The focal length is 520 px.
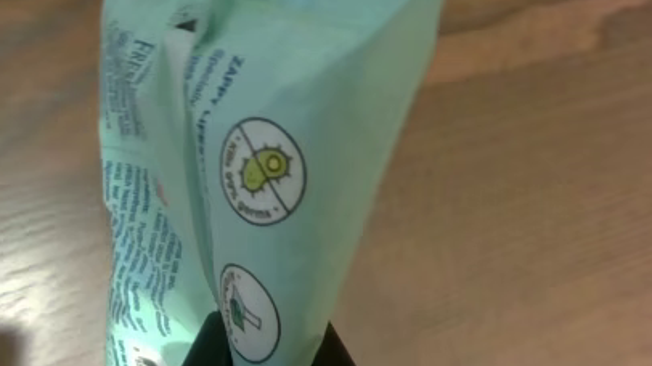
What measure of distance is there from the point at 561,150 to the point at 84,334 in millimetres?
194

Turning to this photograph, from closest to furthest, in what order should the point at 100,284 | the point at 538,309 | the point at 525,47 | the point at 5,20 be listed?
the point at 5,20, the point at 100,284, the point at 525,47, the point at 538,309

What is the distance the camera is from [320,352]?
0.076 metres

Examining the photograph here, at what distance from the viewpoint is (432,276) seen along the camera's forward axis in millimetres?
218

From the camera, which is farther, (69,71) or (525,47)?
(525,47)

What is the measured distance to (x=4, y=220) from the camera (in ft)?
0.518

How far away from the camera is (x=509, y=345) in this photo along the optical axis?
0.243 m

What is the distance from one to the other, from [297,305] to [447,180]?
13.6 cm

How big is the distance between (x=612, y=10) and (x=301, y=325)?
0.609 ft

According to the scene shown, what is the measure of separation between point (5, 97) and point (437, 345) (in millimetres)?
191

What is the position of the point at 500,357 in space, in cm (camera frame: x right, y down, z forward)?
(7.5, 7.6, 24.3)

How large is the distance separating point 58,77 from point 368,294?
0.138 metres

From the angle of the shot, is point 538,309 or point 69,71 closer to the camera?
point 69,71

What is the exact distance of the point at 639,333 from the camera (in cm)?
26.5

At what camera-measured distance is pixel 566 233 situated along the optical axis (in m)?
0.232

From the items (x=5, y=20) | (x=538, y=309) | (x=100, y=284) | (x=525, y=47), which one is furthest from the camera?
(x=538, y=309)

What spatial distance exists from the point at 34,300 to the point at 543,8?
0.207 meters

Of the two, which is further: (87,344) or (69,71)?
(87,344)

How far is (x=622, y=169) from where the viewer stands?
0.230m

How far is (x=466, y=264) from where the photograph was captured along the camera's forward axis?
221mm

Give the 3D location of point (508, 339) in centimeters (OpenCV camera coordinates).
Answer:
(7.8, 6.8, 24.1)

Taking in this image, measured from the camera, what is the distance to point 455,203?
210mm

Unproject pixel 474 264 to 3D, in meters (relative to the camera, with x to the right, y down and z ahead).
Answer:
(0.059, 0.033, 0.222)
